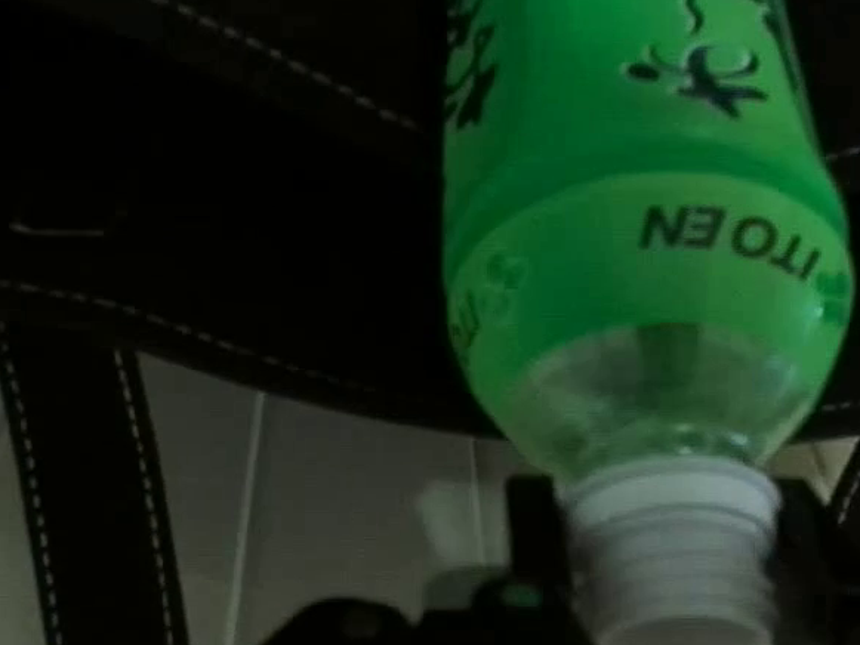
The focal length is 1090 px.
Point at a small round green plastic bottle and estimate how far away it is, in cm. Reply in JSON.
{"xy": [647, 227], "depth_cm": 15.3}
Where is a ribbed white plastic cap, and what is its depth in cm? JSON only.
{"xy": [666, 515], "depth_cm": 14.7}
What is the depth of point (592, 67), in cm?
16.4
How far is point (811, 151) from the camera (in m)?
0.164
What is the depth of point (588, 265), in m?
0.156
